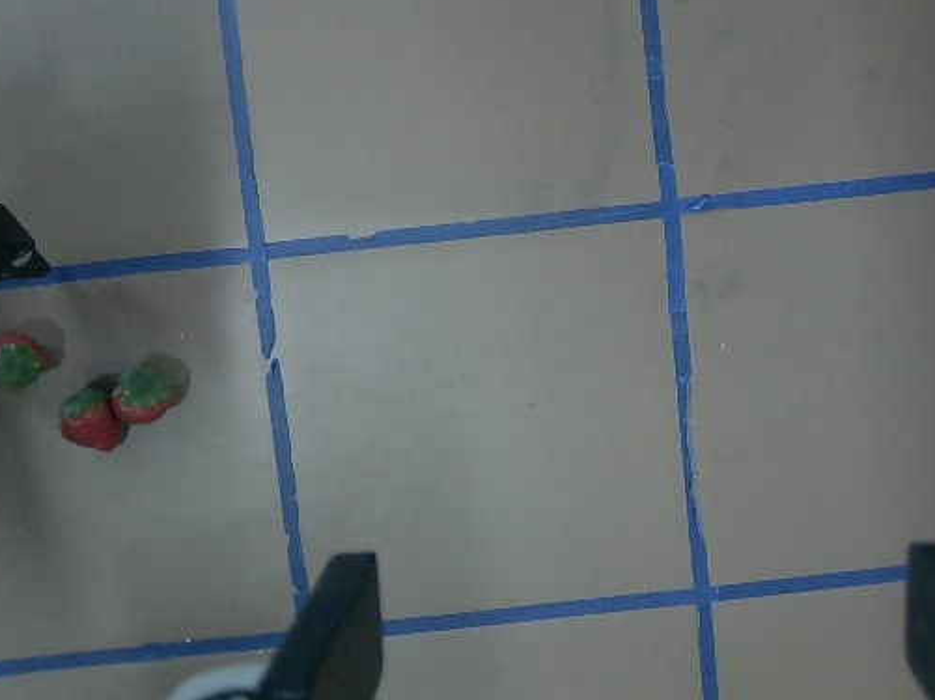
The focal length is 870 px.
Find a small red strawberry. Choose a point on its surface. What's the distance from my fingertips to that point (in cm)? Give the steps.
Where the fingertips would meet: at (637, 568), depth ≈ 16.0 cm
Small red strawberry: at (90, 422), depth ≈ 49.0 cm
Forward = object depth - fingertip depth = 49.0 - 16.0 = 33.0 cm
Right of the fingertips ≈ -28.5 cm
Down from the fingertips ≈ 3.6 cm
Straight-line distance = √(forward² + right² + down²) = √(33.0² + (-28.5)² + 3.6²) = 43.8 cm
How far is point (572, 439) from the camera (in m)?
0.521
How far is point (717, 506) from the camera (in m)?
0.526
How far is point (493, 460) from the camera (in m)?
0.521
